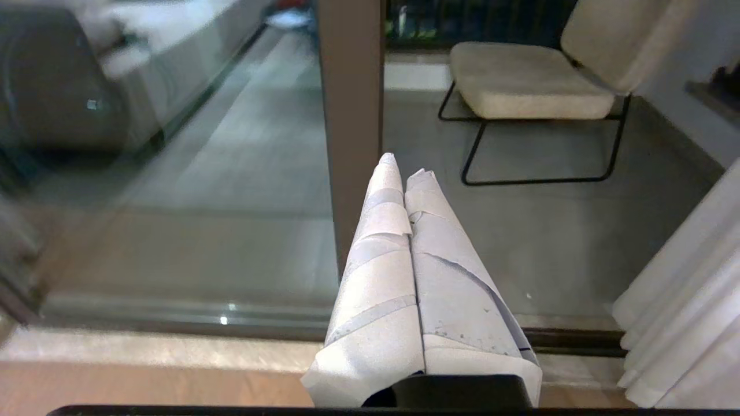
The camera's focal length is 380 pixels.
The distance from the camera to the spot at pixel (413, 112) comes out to 201cm.
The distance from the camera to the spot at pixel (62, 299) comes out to 104cm.
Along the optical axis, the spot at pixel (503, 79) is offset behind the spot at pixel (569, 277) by 24cm.
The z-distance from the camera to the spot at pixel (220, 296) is 115cm.
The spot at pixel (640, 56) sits 131cm from the camera.
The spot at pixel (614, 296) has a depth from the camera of 122cm.
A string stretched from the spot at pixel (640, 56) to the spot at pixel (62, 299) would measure 200cm.
